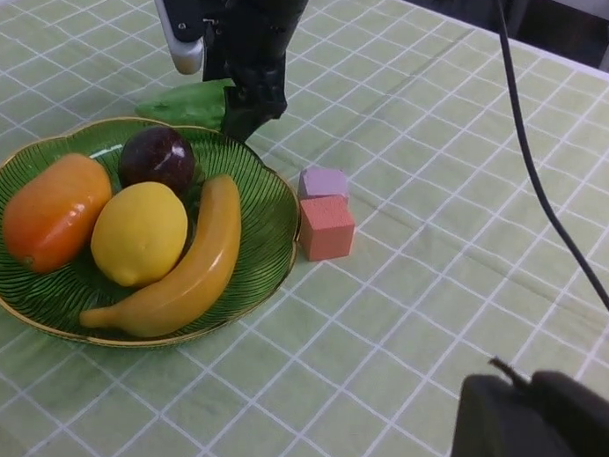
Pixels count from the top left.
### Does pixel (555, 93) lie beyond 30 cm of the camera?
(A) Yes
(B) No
A

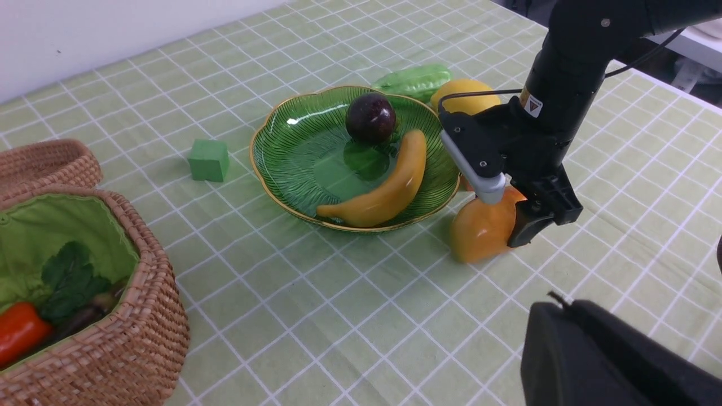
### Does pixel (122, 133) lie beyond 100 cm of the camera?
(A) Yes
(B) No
B

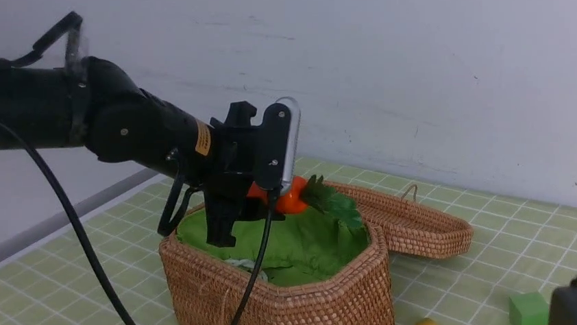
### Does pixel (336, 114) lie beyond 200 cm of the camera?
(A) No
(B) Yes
A

